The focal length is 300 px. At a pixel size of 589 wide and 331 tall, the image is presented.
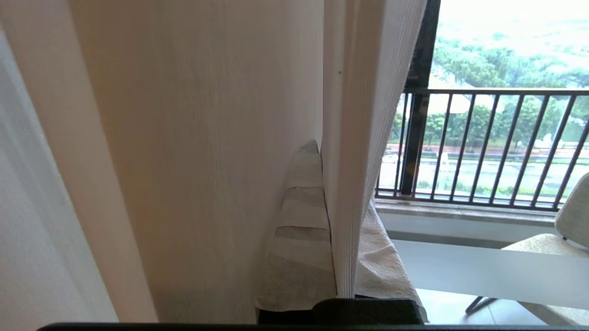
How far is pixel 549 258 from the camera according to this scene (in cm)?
127.6

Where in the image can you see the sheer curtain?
(353,138)

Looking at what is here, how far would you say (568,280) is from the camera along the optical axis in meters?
1.183
